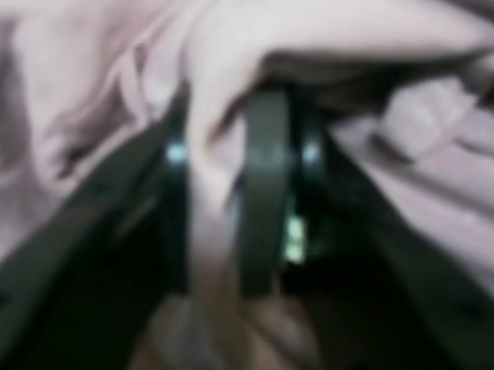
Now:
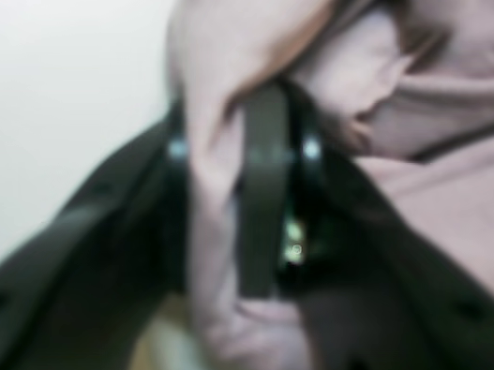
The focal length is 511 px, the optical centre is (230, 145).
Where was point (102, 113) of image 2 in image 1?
out of view
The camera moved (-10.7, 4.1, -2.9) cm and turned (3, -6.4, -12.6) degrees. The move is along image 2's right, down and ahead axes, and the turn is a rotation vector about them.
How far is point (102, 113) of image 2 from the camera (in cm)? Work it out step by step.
Same point in image 1: out of view, so can't triangulate
Depth ≈ 13.0 cm
